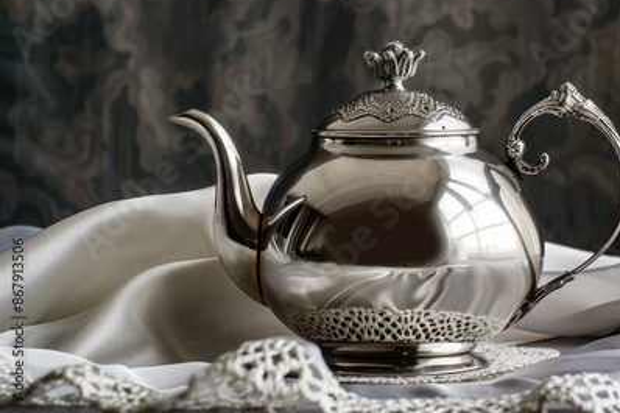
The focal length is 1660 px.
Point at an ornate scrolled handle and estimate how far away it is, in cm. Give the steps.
Position in the image: (516, 151)
Edges: (556, 289), (572, 86)
Span in the image = sqrt((572 - 556)**2 + (289 - 86)**2) = 204 px
Real span ~ 11.4 cm
Distance = focal length * real span / span in the image = 1660 * 11.4 / 204 = 92.8 cm
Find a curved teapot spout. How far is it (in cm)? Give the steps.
Position in the image: (231, 206)
Edges: (204, 112), (260, 303)
Span in the image = sqrt((260 - 204)**2 + (303 - 112)**2) = 199 px
Real span ~ 10.9 cm
Distance = focal length * real span / span in the image = 1660 * 10.9 / 199 = 90.9 cm
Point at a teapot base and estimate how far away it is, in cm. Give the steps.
Position in the image: (402, 359)
Edges: (324, 359), (488, 360)
Span in the image = sqrt((488 - 324)**2 + (360 - 359)**2) = 164 px
Real span ~ 8.8 cm
Distance = focal length * real span / span in the image = 1660 * 8.8 / 164 = 89.1 cm
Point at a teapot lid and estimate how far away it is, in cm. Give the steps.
Position in the image: (394, 105)
Edges: (312, 130), (461, 112)
Span in the image = sqrt((461 - 312)**2 + (130 - 112)**2) = 150 px
Real span ~ 8.2 cm
Distance = focal length * real span / span in the image = 1660 * 8.2 / 150 = 90.7 cm
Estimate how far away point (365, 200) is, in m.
0.873
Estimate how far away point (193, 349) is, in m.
0.981
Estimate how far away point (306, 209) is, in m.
0.891
